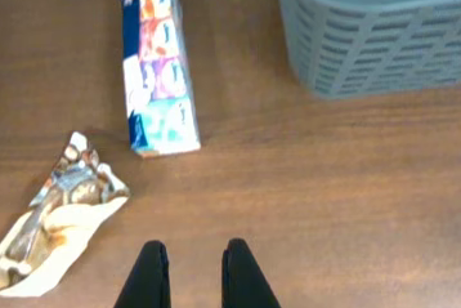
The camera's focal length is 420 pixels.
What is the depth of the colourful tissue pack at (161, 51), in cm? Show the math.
True size ≈ 7.4 cm
Edge pixels: (123, 57), (184, 48)
Apparent size = √((184 − 123)² + (57 − 48)²) = 62 px
Depth = focal length × true size / apparent size = 420 × 7.4 / 62 = 50.1 cm
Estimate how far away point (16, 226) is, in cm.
49.0
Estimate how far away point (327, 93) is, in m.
0.49
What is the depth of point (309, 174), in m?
0.49
